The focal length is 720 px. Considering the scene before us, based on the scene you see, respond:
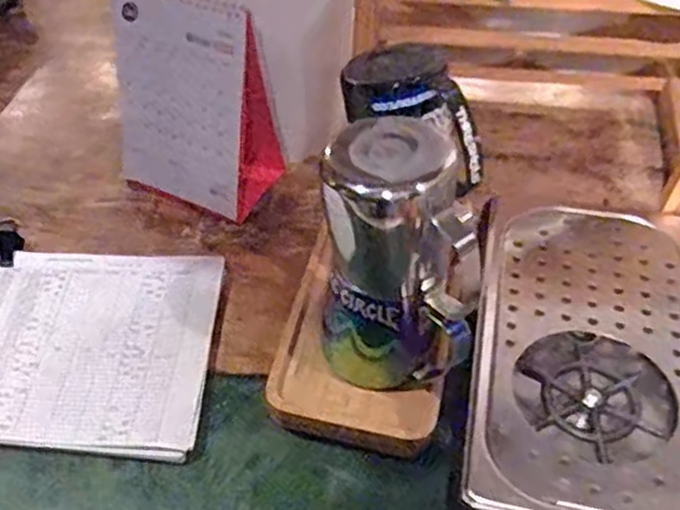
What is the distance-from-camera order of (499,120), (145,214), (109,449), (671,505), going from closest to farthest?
(671,505) < (109,449) < (145,214) < (499,120)

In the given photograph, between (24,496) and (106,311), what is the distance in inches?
7.17

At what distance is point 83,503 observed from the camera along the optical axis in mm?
542

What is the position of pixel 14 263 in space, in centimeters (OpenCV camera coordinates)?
(-32.7, 0.7, 69.5)

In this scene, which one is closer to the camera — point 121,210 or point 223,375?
point 223,375

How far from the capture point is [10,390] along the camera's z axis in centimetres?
59.8

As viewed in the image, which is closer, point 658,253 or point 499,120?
point 658,253

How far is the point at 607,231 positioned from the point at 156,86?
17.51 inches

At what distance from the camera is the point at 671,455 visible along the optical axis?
1.761 feet

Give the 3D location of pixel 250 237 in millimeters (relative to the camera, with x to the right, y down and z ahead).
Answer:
(-94, -18, 744)

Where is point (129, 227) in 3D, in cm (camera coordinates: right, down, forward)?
(-22.4, -2.9, 75.0)

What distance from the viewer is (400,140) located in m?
0.528

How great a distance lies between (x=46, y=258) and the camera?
70.2cm

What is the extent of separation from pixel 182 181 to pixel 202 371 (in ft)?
0.732

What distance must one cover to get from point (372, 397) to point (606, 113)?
1.558 ft

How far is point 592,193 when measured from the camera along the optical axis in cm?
79.6

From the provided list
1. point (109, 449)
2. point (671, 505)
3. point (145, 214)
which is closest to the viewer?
point (671, 505)

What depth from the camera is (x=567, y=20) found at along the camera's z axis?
72.7cm

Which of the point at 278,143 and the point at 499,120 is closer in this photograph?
the point at 278,143

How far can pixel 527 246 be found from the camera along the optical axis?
667 millimetres

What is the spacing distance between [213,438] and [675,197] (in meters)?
0.489

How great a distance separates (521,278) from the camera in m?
0.644

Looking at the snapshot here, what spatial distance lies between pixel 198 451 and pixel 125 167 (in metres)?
0.353
